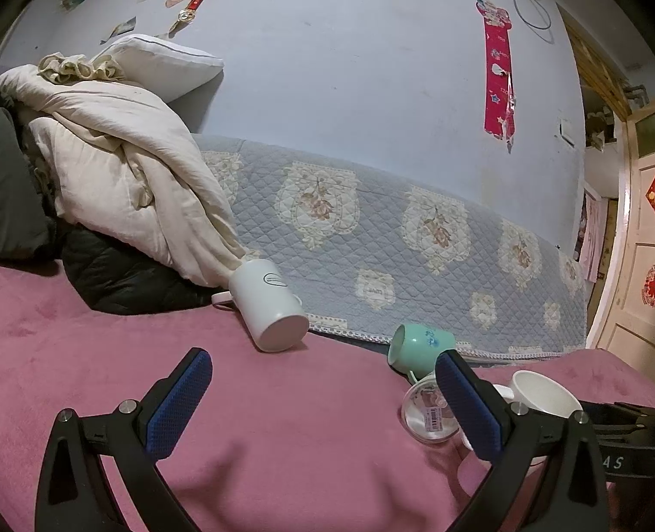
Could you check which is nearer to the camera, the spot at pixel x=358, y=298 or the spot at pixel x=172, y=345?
spot at pixel x=172, y=345
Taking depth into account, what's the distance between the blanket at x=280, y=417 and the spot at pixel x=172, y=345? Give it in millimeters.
147
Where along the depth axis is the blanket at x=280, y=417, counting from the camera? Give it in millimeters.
211
